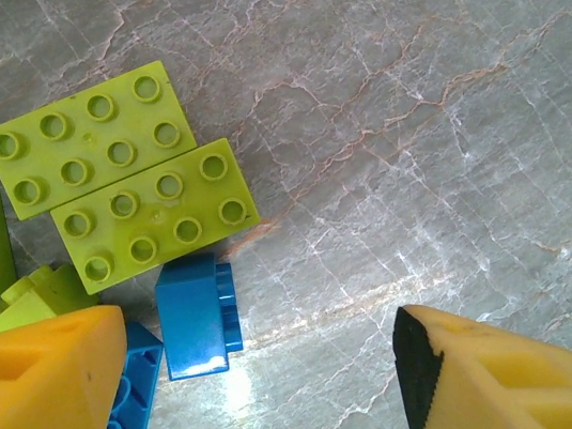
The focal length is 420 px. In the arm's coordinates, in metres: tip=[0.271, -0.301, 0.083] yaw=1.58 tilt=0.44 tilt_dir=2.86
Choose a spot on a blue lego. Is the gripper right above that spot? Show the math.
Blue lego: pixel (195, 287)
Spot straight below the gripper: (233, 264)
Offset right in the picture ≈ -0.014 m
Offset up in the picture ≈ -0.002 m
Picture right, in the arm's axes = (cos(yaw), sin(yaw)) = (cos(1.58), sin(1.58)) = (-0.009, 1.000)
Picture up, in the arm's axes = (-sin(yaw), cos(yaw)) = (-1.000, -0.009)
Move = offset right × picture right + offset up × picture up = -0.014 × (-0.009, 1.000) + (-0.002) × (-1.000, -0.009) = (0.002, -0.014) m
Goal = tip + move = (0.271, -0.301) + (0.002, -0.014) = (0.273, -0.315) m
Distance to move = √(0.002² + (-0.014)²) = 0.014 m
Lined up (within 0.02 m)? 0.014 < 0.02, so yes
